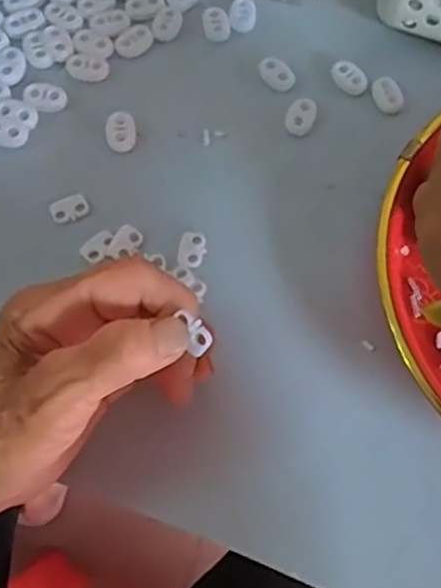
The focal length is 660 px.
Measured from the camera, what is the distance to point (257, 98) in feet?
1.172

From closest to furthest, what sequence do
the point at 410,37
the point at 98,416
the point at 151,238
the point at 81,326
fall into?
the point at 81,326, the point at 98,416, the point at 151,238, the point at 410,37

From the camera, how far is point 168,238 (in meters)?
0.331

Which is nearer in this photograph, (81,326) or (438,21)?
(81,326)

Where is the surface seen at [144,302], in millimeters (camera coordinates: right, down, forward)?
(-29, 3, 258)

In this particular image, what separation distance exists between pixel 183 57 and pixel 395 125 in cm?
12.2

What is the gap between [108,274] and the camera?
25.4 centimetres

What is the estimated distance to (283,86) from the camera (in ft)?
1.178

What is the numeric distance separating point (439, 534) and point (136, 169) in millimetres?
227

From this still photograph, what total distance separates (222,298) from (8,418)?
0.402 feet

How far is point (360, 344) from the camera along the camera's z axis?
31.0cm

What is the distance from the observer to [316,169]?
0.341 m

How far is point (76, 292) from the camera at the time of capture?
0.827 ft

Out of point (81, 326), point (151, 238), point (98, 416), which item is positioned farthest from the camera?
point (151, 238)

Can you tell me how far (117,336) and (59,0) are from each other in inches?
9.19

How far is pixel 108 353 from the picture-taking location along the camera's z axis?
23.4 centimetres

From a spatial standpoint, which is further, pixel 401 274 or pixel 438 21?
pixel 438 21

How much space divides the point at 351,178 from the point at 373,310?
7.4cm

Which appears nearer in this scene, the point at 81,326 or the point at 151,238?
the point at 81,326

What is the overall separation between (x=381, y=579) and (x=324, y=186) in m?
0.189

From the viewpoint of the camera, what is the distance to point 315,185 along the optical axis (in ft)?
1.109

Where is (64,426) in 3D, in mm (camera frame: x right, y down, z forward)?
(-54, 47, 236)

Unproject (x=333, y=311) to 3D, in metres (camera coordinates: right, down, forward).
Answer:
(0.055, 0.008, 0.314)
